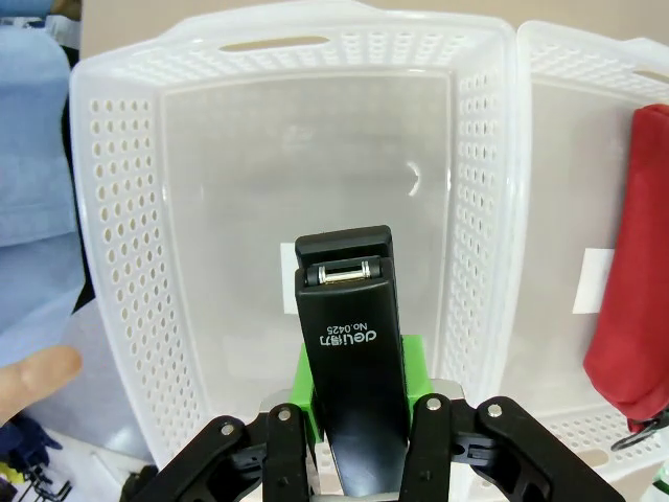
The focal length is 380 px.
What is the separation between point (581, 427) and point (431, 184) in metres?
0.24

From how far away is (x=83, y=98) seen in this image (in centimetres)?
15.2

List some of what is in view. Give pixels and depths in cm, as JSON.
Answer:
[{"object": "pouch", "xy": [632, 315], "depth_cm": 19.3}, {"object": "small black stapler", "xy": [350, 337], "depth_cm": 10.8}]

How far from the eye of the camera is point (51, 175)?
23.9cm

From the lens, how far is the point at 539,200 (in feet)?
0.71

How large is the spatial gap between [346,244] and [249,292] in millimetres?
155

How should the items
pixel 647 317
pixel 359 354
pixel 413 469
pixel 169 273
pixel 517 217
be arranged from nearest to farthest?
pixel 413 469 → pixel 359 354 → pixel 517 217 → pixel 647 317 → pixel 169 273

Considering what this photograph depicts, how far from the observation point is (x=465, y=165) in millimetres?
198

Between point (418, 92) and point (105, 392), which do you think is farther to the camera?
point (105, 392)

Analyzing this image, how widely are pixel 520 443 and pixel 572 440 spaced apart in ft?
0.78

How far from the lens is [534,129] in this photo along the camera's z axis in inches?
8.00

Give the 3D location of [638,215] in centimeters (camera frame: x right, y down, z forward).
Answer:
(19.6, -2.7, 19.0)

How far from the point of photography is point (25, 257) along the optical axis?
22.4cm

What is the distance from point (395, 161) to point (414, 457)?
172 mm

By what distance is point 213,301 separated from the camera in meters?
0.26

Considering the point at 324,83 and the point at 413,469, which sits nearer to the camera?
the point at 413,469

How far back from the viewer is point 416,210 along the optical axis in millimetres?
228

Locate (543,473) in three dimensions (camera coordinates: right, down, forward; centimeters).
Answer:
(5.1, 5.3, 7.2)
